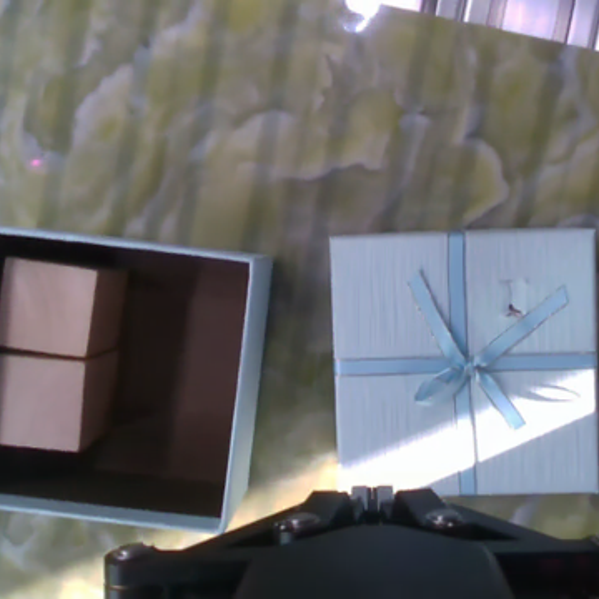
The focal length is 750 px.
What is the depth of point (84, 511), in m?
0.391
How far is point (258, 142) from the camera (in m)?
0.428
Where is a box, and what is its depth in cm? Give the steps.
Position in the image: (158, 475)
Endpoints: (89, 518), (120, 240)
Span in pixels = √((120 − 89)² + (518 − 240)²) = 280 px
True span ≈ 15.2 cm
Distance from the camera = focal length × true span / span in pixels = 750 × 15.2 / 280 = 40.7 cm
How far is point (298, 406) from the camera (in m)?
0.439
